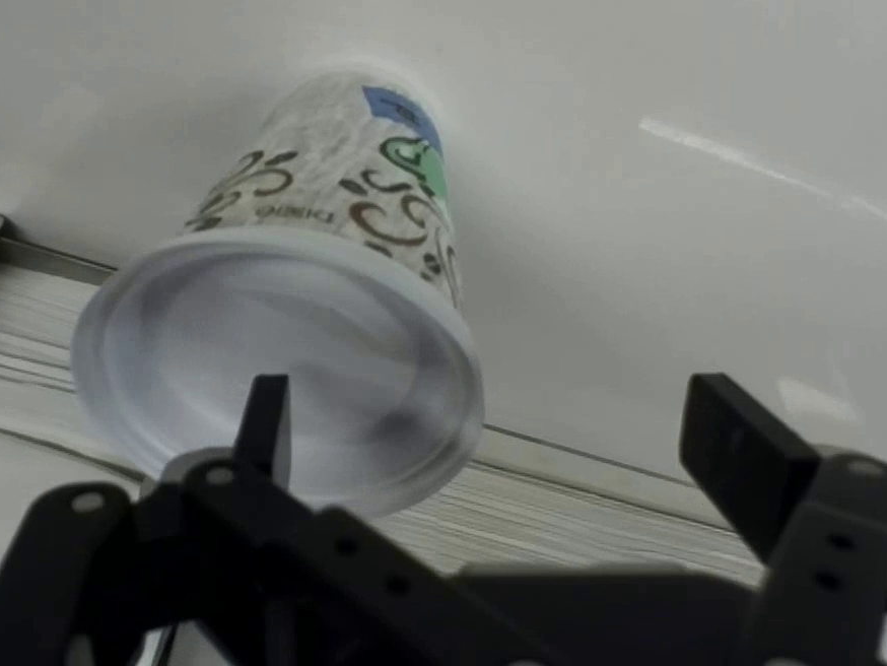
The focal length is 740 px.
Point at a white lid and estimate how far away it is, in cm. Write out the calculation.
Location: (305, 340)
Edge pixels: (77, 325), (483, 399)
Apparent size = sqrt((483 - 77)^2 + (399 - 325)^2) = 413 px
True size: about 9.4 cm
Depth = focal length * true size / apparent size = 740 * 9.4 / 413 = 16.8 cm
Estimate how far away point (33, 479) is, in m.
0.248
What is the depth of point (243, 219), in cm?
16.4
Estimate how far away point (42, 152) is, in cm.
27.8
